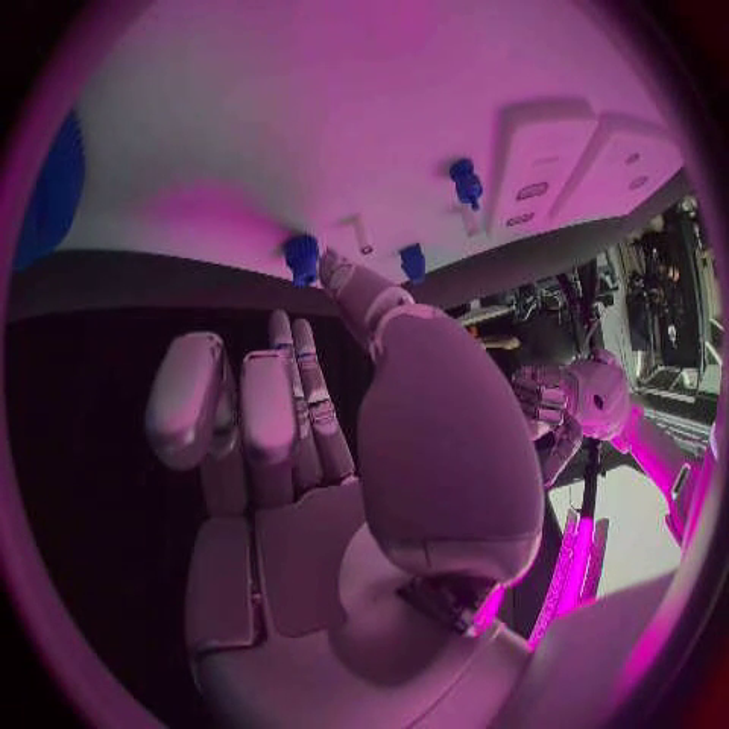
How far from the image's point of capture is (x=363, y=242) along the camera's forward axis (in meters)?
0.110

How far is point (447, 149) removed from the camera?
0.070 m

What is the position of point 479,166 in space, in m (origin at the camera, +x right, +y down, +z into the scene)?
(0.065, -0.084, 0.079)

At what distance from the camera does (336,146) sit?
0.206 ft

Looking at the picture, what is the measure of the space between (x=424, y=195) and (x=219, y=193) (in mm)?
106

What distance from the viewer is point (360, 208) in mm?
104

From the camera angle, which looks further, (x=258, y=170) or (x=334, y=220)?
(x=334, y=220)

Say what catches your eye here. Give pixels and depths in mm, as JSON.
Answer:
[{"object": "blue peg", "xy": [302, 254], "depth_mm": 112}]

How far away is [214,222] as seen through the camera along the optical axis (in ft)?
0.252

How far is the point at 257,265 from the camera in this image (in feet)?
0.410

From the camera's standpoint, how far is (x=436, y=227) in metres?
0.137

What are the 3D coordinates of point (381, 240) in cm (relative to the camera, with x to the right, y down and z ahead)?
(1.8, -7.4, 14.3)

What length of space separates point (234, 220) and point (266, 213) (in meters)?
0.017

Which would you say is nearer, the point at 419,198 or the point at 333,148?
the point at 333,148

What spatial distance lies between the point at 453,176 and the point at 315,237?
85mm

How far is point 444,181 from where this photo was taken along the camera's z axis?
0.091 metres

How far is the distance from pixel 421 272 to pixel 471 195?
0.080m

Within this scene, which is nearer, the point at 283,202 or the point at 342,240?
the point at 283,202
